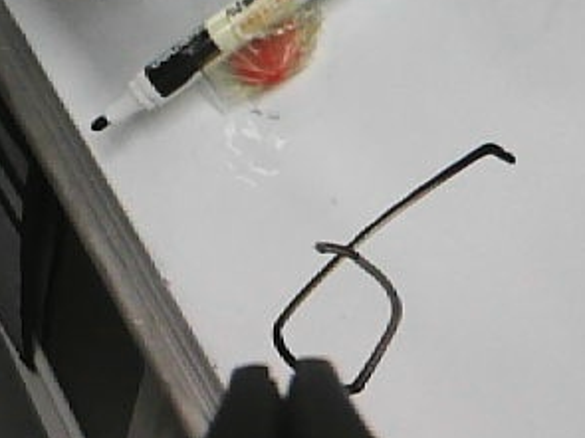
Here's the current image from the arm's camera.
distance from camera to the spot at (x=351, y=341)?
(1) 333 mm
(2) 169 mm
1
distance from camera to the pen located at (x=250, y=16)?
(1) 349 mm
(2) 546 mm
1
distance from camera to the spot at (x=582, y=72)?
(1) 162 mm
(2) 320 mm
2
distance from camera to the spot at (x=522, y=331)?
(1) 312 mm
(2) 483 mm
1
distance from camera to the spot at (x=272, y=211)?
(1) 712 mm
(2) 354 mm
2
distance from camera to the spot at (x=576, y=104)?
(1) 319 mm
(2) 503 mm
1
